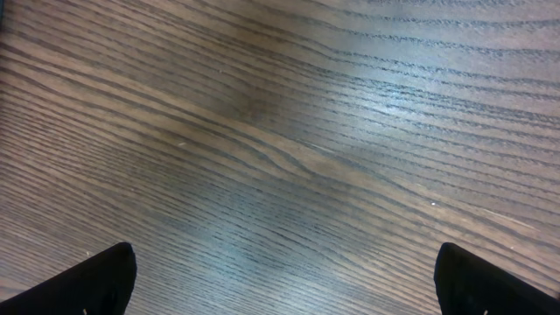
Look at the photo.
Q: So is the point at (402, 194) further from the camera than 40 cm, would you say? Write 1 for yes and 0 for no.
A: 0
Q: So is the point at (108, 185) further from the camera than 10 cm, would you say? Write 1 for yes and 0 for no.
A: 1
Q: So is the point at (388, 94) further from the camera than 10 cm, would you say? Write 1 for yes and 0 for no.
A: 1
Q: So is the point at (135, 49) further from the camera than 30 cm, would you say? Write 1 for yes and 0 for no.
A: 0
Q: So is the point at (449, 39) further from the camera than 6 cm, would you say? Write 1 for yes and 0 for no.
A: 1
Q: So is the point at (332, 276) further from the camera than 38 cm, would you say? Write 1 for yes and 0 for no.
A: 0
